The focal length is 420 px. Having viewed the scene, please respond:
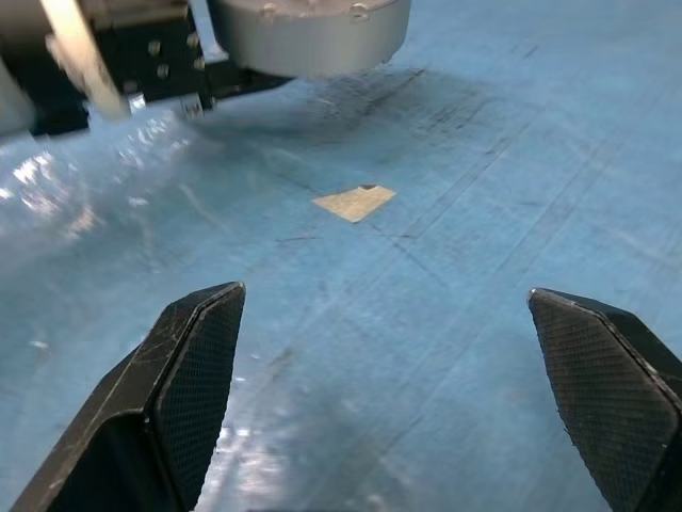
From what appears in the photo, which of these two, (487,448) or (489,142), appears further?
(489,142)

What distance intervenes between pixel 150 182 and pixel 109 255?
5.1 centimetres

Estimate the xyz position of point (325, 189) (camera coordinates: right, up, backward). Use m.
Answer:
(-0.004, 0.030, -0.189)

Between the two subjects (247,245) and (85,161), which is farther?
(85,161)

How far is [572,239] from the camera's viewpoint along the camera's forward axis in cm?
14.6

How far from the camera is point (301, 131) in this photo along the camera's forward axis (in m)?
0.23

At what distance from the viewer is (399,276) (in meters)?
0.15

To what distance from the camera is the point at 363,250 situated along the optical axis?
0.16 metres

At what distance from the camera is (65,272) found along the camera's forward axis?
18.6 cm

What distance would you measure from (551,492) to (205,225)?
0.16m

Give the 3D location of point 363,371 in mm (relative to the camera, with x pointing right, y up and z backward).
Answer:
(9, -35, -129)

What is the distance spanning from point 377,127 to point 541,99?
81 millimetres

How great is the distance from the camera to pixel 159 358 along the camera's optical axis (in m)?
0.07

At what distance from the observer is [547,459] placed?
0.10 metres

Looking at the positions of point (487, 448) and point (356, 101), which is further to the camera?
point (356, 101)

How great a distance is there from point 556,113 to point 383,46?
8.7cm

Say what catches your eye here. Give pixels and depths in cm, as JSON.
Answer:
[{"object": "small paper scrap", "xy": [355, 202], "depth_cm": 18.0}]

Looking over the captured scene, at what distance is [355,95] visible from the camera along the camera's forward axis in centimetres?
24.2
